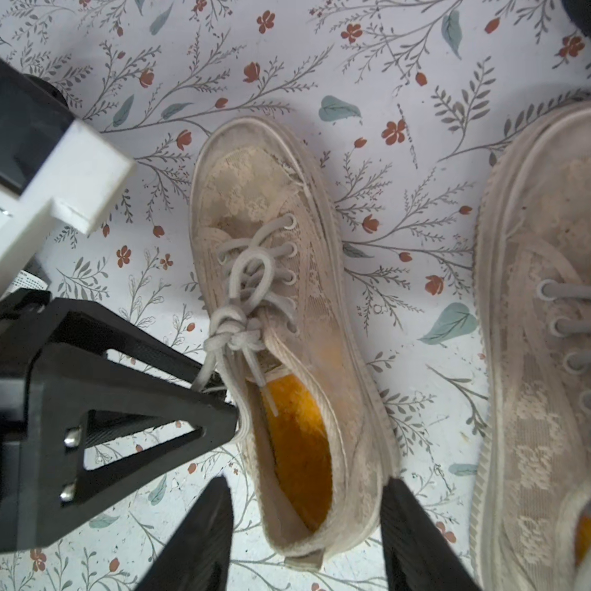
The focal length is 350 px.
Reading the image line by line, starting at the top like a page of text, which of the shoe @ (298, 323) or the orange insole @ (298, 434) comes later?

the orange insole

Viewed upside down, would the orange insole look lower in the photo than the shoe?

no

